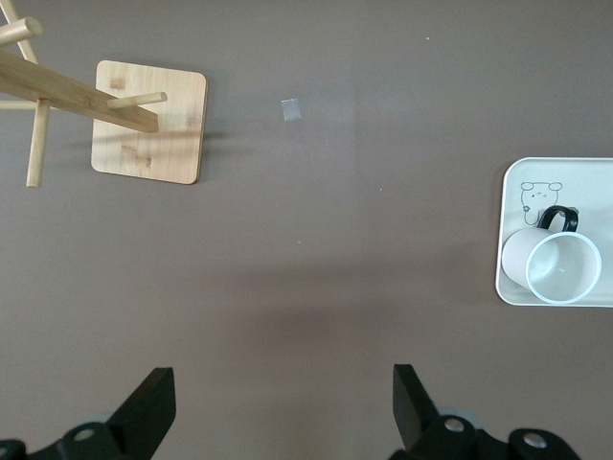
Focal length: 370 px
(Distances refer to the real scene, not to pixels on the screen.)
Point (x=279, y=402) lies at a distance from point (x=26, y=234) of about forty-eight centimetres.
The depth gap between point (x=473, y=21) and the farther point (x=279, y=402) is eight centimetres.
The distance between the lens and point (x=26, y=234) is fifty-eight centimetres.
The vector from point (x=318, y=280) to point (x=473, y=21) has a length of forty-three centimetres.
Point (x=14, y=131) lies at roughly fifty-six centimetres from the camera.
Point (x=518, y=23) is at a depth of fifty-one centimetres.
From the look of it, point (x=318, y=280) is fifty-seven centimetres from the camera.
